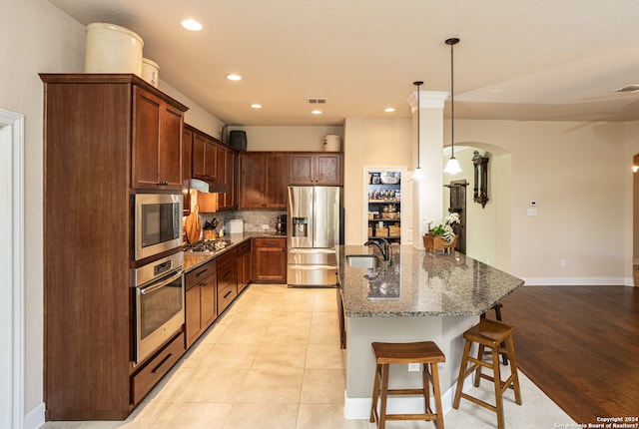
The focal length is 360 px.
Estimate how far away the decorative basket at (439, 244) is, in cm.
401.6
